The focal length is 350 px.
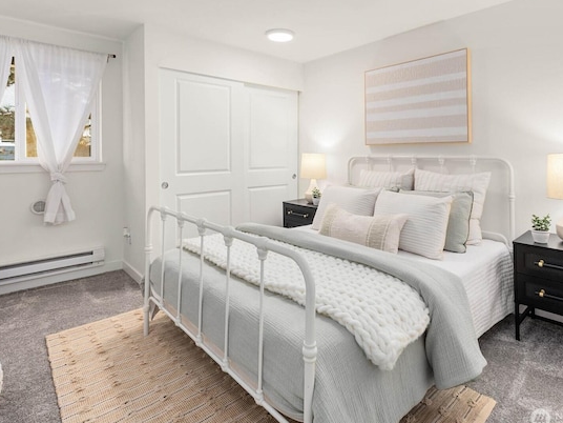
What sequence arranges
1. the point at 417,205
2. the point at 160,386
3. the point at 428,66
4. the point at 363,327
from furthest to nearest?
1. the point at 428,66
2. the point at 417,205
3. the point at 160,386
4. the point at 363,327

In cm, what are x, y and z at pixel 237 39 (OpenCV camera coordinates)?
(-41, -164, 337)

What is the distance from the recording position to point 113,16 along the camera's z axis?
2917 millimetres

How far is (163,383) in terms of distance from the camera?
1896mm

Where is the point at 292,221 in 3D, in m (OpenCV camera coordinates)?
(0.12, 0.11, 3.82)

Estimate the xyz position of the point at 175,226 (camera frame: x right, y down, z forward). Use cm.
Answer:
(-100, 14, 339)

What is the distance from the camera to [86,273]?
11.7ft

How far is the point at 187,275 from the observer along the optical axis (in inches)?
78.4

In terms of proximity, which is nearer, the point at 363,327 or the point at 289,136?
the point at 363,327

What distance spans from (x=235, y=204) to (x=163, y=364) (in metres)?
2.00

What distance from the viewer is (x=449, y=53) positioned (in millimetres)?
2826

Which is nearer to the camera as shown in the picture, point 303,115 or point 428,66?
point 428,66

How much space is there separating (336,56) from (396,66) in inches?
33.3

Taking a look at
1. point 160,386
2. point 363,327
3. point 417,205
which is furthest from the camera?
point 417,205

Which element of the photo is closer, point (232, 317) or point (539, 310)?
point (232, 317)

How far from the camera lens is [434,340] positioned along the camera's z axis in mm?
1478

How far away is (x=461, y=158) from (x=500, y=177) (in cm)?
32

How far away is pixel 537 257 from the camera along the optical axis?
213 cm

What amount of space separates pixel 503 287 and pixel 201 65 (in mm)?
3122

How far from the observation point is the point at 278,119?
13.6 feet

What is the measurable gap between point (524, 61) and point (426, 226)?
4.79 feet

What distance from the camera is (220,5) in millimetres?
2658

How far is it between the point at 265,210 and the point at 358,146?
1.28 m
